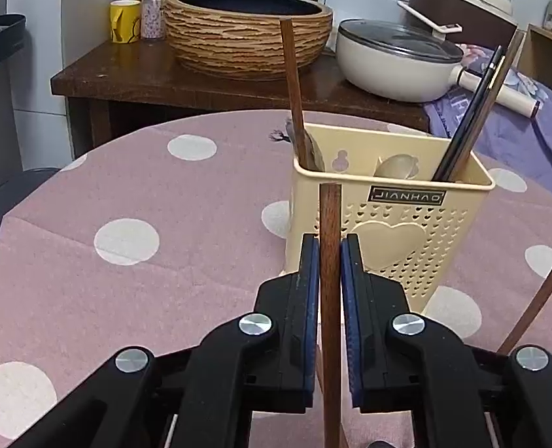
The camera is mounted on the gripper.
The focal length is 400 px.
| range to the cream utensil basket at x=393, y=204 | 257 millimeters |
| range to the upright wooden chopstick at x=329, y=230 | 122 millimeters |
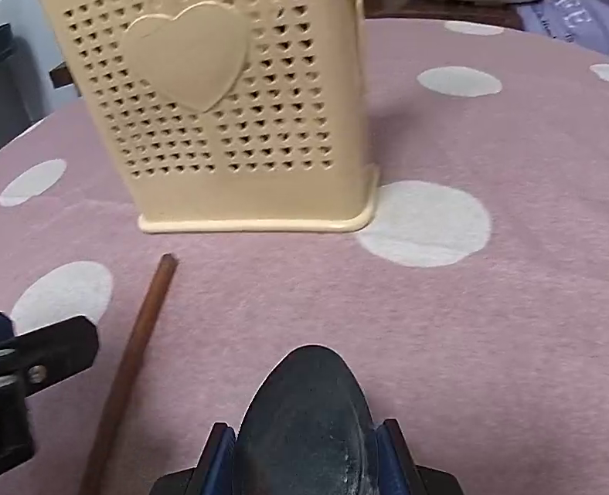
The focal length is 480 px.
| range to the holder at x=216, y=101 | 197 millimeters |
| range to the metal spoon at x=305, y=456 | 105 millimeters |
